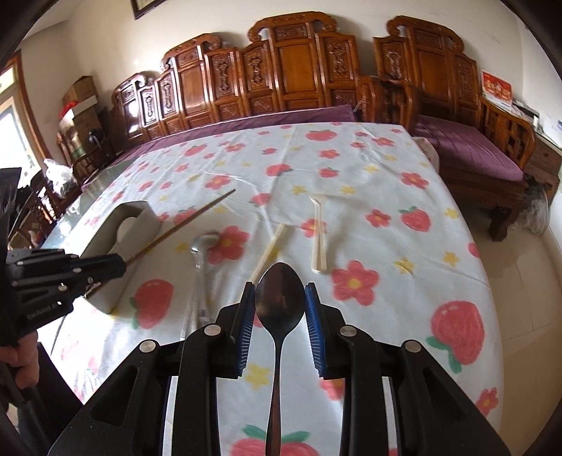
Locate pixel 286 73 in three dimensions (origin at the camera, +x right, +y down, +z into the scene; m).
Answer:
(0.035, -0.924, 0.970)

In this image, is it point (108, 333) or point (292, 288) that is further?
point (108, 333)

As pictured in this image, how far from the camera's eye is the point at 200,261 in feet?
0.92

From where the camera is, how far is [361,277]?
0.23 meters

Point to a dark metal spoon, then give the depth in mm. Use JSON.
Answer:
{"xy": [279, 305], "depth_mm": 109}

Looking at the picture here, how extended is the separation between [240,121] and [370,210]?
3.535 feet

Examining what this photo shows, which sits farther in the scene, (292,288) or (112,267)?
(112,267)

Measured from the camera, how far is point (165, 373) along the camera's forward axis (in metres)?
0.06

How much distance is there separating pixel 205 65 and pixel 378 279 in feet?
4.97

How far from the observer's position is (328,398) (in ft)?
0.48

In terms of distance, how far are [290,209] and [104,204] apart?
23.95 inches

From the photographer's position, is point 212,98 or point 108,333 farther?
point 212,98

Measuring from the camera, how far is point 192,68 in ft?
3.37

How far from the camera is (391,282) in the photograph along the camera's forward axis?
0.21 m

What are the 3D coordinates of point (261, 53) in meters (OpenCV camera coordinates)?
(-0.107, -1.069, 0.916)

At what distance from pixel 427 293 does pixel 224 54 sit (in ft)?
4.90

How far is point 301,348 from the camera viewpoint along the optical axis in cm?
18.6

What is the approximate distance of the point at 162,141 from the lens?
125.2 centimetres
